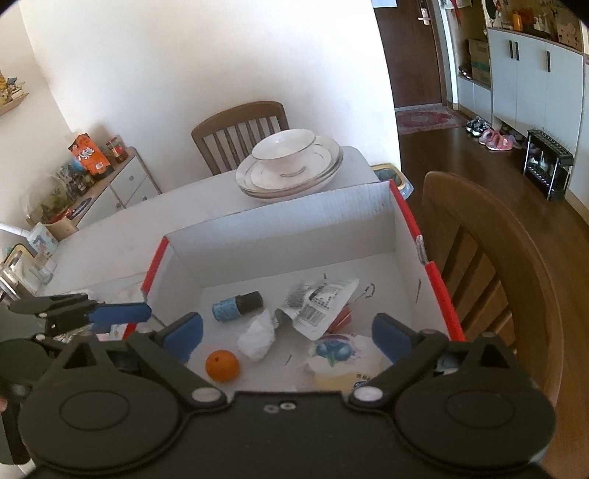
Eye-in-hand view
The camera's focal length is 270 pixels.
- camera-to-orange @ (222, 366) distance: 0.264 m
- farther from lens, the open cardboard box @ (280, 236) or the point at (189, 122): the point at (189, 122)
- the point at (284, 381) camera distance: 0.259 m
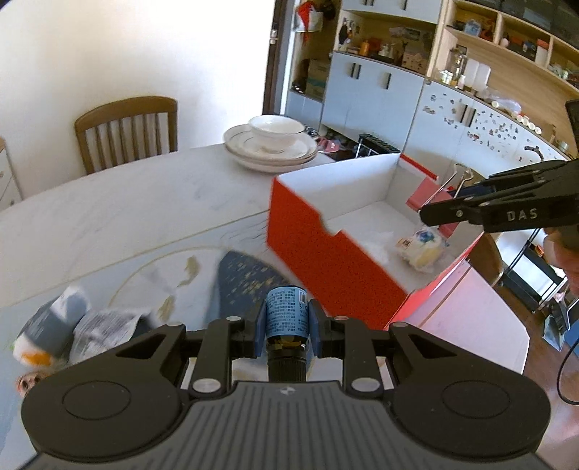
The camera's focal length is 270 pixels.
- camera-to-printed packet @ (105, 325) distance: 0.220 m
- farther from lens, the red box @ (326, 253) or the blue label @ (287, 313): the red box
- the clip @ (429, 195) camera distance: 0.213 m
